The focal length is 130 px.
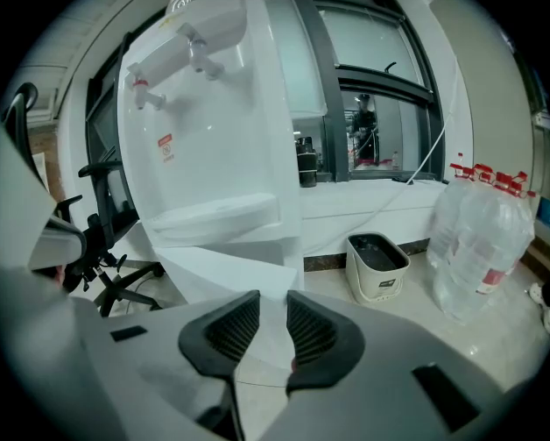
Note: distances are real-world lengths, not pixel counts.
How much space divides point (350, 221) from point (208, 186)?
521mm

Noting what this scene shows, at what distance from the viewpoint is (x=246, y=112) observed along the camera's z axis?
139mm

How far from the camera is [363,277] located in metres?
0.356

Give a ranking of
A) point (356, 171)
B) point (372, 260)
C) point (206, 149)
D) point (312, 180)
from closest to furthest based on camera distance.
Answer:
point (206, 149), point (372, 260), point (312, 180), point (356, 171)

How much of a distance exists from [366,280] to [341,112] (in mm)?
779

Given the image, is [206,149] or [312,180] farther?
[312,180]

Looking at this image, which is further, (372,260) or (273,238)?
(372,260)

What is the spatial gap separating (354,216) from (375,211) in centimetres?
10.0

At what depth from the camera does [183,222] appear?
147mm

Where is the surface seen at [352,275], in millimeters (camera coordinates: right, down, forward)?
(298, 212, 445)

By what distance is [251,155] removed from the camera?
15.9 centimetres

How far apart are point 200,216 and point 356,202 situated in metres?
0.527

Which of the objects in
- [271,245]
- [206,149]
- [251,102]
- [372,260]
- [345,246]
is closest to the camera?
[251,102]

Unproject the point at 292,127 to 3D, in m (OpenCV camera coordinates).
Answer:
(0.018, -0.099, 0.124)

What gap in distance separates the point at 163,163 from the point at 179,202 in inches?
2.87

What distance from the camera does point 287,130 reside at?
0.406ft

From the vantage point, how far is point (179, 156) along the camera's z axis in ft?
0.545

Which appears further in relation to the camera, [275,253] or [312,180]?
[312,180]

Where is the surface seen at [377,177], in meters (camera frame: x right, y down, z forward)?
(0.626, -0.264, 0.669)

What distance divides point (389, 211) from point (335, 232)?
10.34 inches

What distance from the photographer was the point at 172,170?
0.175 metres

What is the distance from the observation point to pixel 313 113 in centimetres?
63.2

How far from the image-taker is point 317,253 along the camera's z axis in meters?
0.568
